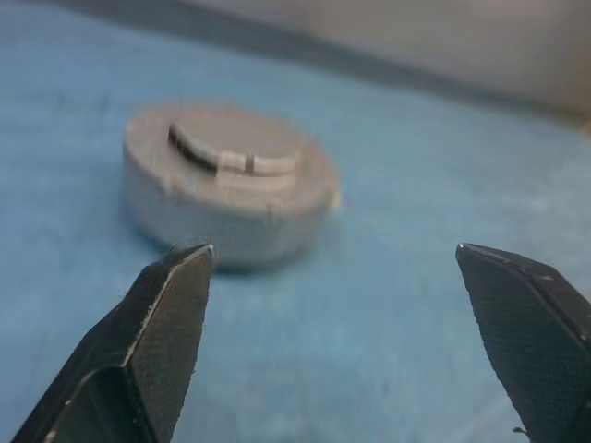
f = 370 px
**Estimate how far the spot at (218, 211) lies from the spot at (314, 212) in the physical scene. Report lengths in cm.**
4.5 cm

**Estimate how far the spot at (295, 398) lies from the spot at (557, 312) in the physical scene. Report lengths in cm.**
8.8 cm

**Estimate how far the spot at (150, 218) lies from the spot at (401, 316) in the physical scene. Report lengths in cm.**
11.6 cm

**Say whether the spot at (295, 398) is located less than 25 cm from the camera that shot this. True or false?**
true

**Of the spot at (150, 218) and the spot at (557, 312), which is a longer way from the camera?**
the spot at (150, 218)

